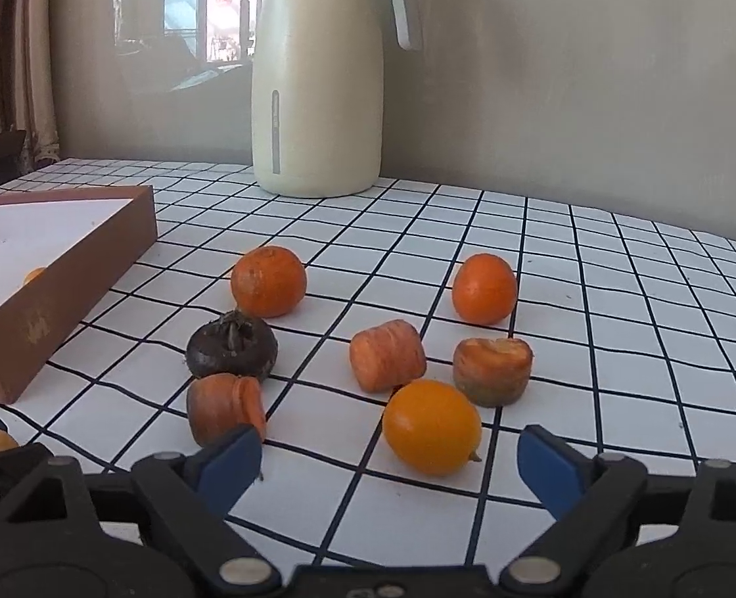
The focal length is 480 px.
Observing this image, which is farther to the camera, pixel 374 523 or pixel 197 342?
pixel 197 342

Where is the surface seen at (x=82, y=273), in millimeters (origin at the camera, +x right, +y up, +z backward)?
(-175, 17, -264)

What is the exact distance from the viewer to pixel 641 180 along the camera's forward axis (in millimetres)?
475

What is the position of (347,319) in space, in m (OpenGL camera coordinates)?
(-0.012, -0.011, -0.277)

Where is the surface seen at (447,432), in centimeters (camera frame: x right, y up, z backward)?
(2.7, -4.6, -16.4)

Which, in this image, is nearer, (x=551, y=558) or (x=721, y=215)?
(x=551, y=558)

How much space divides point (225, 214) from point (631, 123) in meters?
0.430

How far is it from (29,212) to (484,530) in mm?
437

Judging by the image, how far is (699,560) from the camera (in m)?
0.049

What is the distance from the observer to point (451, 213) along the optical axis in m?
0.443

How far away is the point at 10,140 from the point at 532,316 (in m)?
0.821

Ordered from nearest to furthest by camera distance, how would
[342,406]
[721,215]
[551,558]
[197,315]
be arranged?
1. [551,558]
2. [342,406]
3. [197,315]
4. [721,215]

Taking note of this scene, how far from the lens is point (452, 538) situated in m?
0.151

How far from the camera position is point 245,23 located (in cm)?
54.6

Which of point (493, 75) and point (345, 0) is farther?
point (493, 75)

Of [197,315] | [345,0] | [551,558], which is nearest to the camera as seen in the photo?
[551,558]

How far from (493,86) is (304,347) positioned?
0.389m

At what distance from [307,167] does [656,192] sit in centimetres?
37.9

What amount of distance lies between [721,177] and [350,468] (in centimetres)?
52.0

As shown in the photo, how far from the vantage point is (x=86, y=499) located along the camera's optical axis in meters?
0.068

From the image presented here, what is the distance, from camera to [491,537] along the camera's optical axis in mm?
150

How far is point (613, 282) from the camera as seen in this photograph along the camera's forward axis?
0.328 meters

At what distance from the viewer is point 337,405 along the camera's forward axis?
21.2cm
